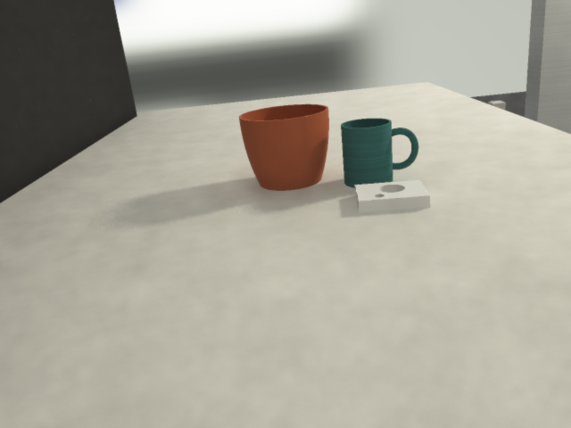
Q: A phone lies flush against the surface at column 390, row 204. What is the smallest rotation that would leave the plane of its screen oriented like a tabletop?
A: 90°
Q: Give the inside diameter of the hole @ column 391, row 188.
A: 3.3 cm
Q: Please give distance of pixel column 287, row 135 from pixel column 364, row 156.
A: 11.0 cm
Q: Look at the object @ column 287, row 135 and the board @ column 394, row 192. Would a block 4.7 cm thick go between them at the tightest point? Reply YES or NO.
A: YES
